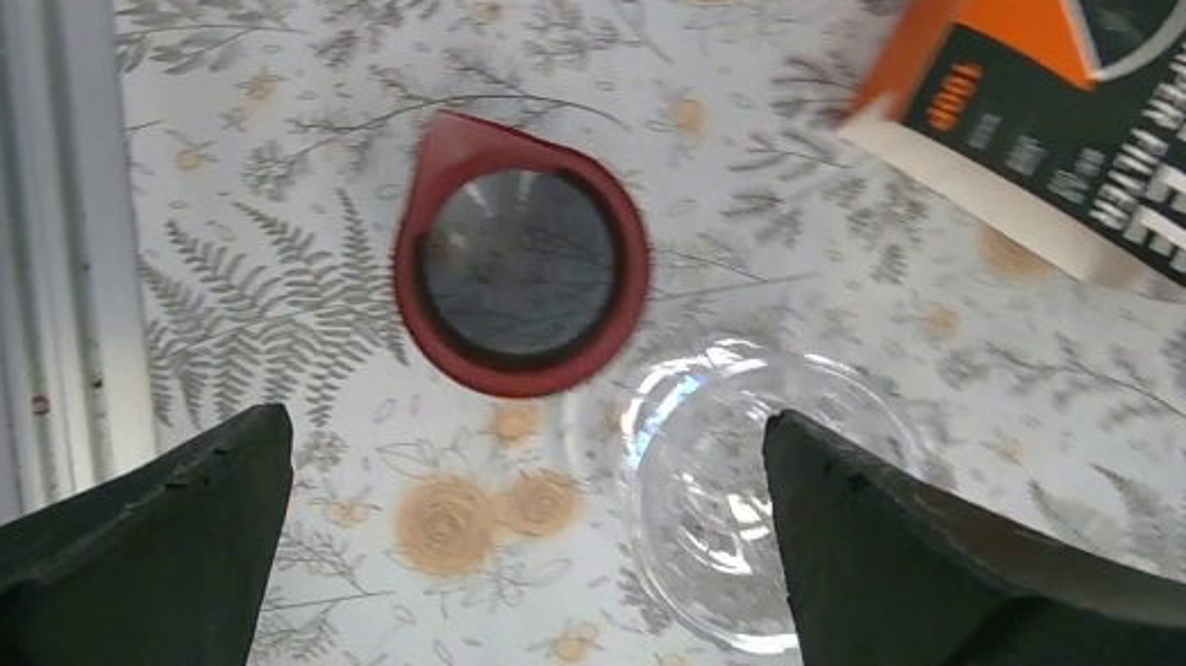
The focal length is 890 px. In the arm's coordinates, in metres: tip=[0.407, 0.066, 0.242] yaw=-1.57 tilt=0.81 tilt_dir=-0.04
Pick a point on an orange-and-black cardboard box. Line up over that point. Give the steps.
Orange-and-black cardboard box: pixel (1064, 80)
Spot straight below the gripper: (510, 351)
Gap right in the picture: about 0.198 m
Gap up in the picture: about 0.093 m
Picture right, in the arm's axes = (cos(yaw), sin(yaw)) = (cos(-1.57), sin(-1.57)) = (0.001, -1.000)
Picture up, in the arm's axes = (-sin(yaw), cos(yaw)) = (1.000, 0.001)
Move = gap right * picture right + gap up * picture up = 0.198 * (0.001, -1.000) + 0.093 * (1.000, 0.001) = (0.093, -0.198) m
New position = tip + move = (0.407, 0.066) + (0.093, -0.198) = (0.500, -0.132) m
Distance to move = sqrt(0.093^2 + (-0.198)^2) = 0.219 m
Lined up before moving (within 0.02 m)? 0.219 >= 0.02, so no
